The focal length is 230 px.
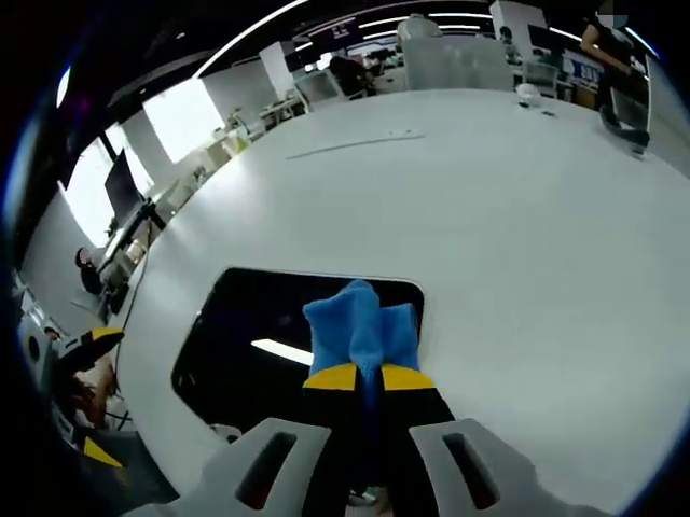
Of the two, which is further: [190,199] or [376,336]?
[190,199]

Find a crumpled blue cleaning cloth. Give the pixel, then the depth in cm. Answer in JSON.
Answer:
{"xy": [361, 329], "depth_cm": 11.6}

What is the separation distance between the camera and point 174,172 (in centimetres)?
330.4

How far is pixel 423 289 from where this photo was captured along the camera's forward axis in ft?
0.506

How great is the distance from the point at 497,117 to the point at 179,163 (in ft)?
17.760

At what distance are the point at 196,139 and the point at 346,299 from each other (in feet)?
18.505

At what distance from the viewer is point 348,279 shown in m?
0.179

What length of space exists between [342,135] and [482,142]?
1.012 ft

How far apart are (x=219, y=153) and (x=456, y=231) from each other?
509.0 cm

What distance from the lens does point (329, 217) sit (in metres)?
0.251

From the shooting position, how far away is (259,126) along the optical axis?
2.873 metres

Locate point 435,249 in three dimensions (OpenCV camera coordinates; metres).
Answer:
(0.062, -0.012, 0.181)

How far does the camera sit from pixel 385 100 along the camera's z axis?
26.38 inches

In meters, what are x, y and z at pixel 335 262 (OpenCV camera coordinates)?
(-0.021, -0.001, 0.202)

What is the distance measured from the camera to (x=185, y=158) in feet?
11.305

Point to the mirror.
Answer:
(248, 345)

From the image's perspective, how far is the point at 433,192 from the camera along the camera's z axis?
0.230 metres

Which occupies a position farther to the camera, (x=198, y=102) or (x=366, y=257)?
(x=198, y=102)

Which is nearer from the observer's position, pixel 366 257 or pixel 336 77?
pixel 366 257
